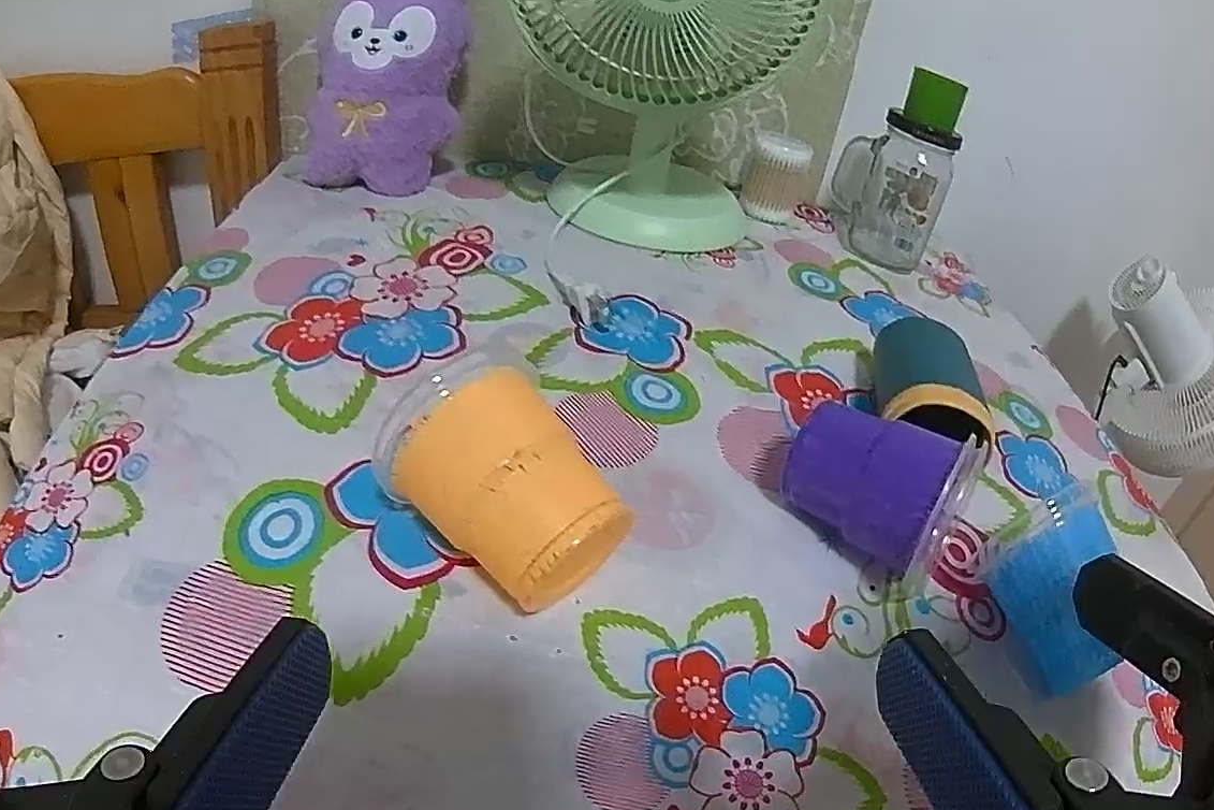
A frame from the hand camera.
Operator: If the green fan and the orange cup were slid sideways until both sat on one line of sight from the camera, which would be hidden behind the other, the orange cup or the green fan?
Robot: the green fan
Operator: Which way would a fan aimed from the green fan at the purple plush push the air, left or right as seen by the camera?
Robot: left
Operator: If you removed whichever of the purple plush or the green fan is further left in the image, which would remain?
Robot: the green fan
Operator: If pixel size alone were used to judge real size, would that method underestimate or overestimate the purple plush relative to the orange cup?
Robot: underestimate
